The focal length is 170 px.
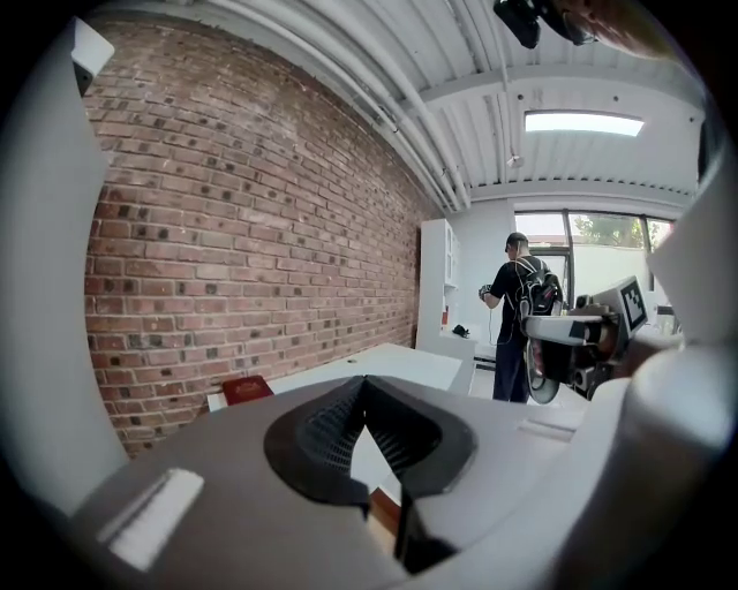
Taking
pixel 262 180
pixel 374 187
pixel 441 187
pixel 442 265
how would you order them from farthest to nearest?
pixel 441 187 > pixel 442 265 > pixel 374 187 > pixel 262 180

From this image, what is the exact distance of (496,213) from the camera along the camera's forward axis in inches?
86.50

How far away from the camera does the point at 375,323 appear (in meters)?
1.249

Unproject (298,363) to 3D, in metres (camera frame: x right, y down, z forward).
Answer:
(-0.319, 0.346, 0.774)

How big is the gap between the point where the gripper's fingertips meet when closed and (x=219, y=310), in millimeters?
662

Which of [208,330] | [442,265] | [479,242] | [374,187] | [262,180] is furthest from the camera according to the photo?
[479,242]

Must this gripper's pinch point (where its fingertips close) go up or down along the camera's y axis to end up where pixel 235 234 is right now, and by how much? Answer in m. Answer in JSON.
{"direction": "up", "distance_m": 0.266}

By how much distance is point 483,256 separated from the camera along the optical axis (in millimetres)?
2323

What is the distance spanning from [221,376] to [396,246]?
4.614 feet

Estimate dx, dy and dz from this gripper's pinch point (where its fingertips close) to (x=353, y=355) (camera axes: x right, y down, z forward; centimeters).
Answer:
(-7.8, 35.0, 95.1)

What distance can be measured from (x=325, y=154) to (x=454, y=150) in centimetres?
177.5

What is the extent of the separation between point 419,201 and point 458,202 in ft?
2.892

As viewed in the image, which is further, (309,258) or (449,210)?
(449,210)

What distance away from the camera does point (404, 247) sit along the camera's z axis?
60.89 inches

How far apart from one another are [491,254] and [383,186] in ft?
6.722

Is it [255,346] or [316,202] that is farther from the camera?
[316,202]

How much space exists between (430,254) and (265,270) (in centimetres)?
147.4

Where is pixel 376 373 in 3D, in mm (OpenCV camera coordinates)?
(60, 417, 832)

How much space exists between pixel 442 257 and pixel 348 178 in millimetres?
1101

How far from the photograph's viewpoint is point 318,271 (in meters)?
0.848

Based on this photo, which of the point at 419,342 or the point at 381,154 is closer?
the point at 381,154

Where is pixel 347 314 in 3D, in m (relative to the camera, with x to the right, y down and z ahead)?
(-0.100, 0.132, 1.022)

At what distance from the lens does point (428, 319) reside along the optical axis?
1.653 m

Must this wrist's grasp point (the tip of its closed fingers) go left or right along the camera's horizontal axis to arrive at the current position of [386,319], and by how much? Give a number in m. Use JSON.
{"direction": "right", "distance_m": 0.170}

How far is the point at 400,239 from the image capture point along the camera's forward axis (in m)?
1.486

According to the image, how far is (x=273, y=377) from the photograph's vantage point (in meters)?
0.675

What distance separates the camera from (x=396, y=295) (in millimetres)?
1473
